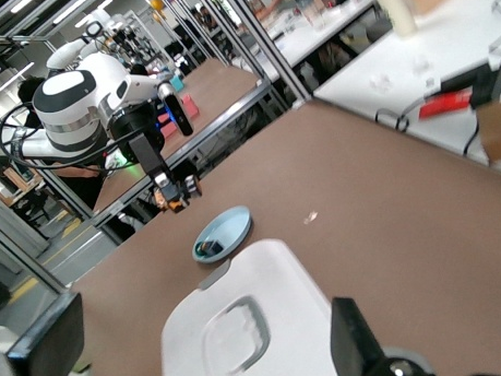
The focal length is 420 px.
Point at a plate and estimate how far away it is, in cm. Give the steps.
Pixel: (222, 236)
Endpoints: (197, 261), (248, 209)
Size in the image = sqrt((248 - 197)^2 + (261 - 209)^2) = 73 px
Real size ≈ 18.4 cm
Depth = focal length * real size / size in the image = 420 * 18.4 / 73 = 105.9 cm
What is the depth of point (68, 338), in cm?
13.6
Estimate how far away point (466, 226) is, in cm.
64.2
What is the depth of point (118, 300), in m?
1.21
